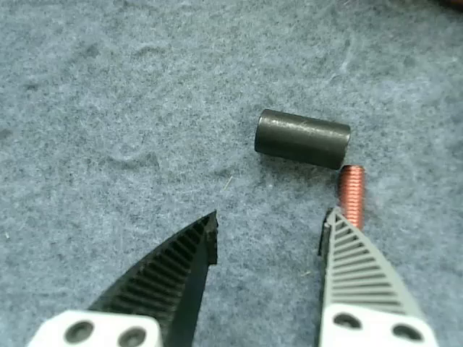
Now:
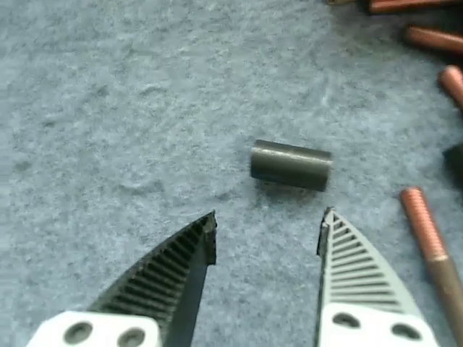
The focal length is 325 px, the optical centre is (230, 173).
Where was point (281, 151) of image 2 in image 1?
[292, 123]
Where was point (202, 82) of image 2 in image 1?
[204, 42]
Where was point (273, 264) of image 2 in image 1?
[276, 248]
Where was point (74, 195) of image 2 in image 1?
[58, 168]
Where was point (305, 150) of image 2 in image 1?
[320, 123]
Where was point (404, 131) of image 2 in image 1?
[433, 104]
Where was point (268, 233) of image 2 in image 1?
[272, 215]
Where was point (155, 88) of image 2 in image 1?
[151, 48]
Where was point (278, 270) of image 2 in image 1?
[282, 255]
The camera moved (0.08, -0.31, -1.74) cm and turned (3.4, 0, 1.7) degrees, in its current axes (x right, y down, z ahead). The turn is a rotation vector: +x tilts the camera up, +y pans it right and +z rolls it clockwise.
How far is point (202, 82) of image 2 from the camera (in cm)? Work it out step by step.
In image 1: (204, 42)
Lens distortion: small
With the camera's turn undone = (204, 42) rotated by (-3.4, 0, -1.7) degrees = (201, 65)
Parallax in y = 65 - 82 = -17 px
Pixels from centre = 65 - 173 = -108 px
Depth = (focal length * move down - pixels from centre * move ahead) / parallax = (325 * (-0.31) - (-108) * (-1.74)) / (-17) = (-100.75 - 187.92) / (-17) = -288.67 / (-17) = 17.0 cm
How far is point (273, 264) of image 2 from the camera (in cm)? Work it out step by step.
In image 1: (276, 248)
Lens distortion: small
With the camera's turn undone = (276, 248) rotated by (-3.4, 0, -1.7) degrees = (279, 267)
Parallax in x = 279 - 273 = 6 px, too small to triangulate
Depth ≈ 15.0 cm
